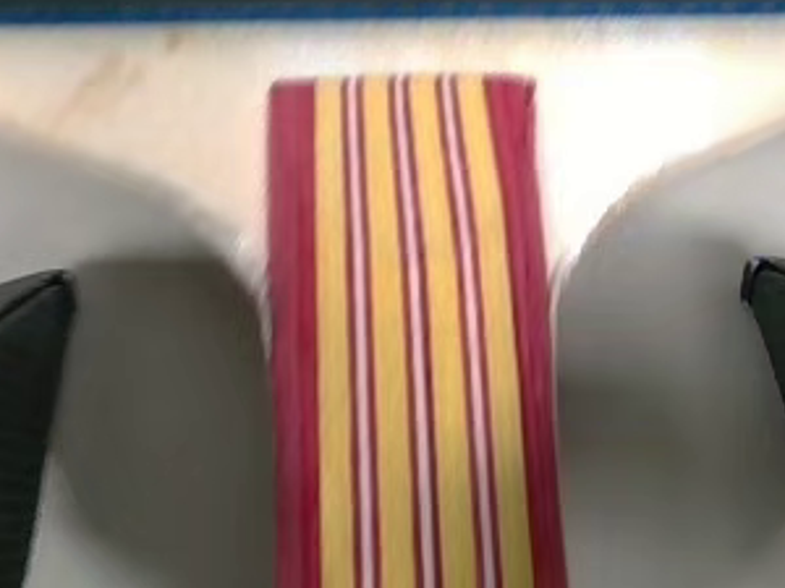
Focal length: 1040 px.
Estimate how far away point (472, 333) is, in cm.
8.9
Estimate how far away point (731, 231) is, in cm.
11.3
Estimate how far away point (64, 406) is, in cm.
10.6
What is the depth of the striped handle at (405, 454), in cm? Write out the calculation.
Real size ≈ 2.3 cm
Opposite edges: (278, 459), (553, 450)
Apparent size = √((553 - 278)² + (459 - 450)²) = 275 px
Distance from the camera = focal length × real size / apparent size = 1040 × 2.3 / 275 = 8.7 cm
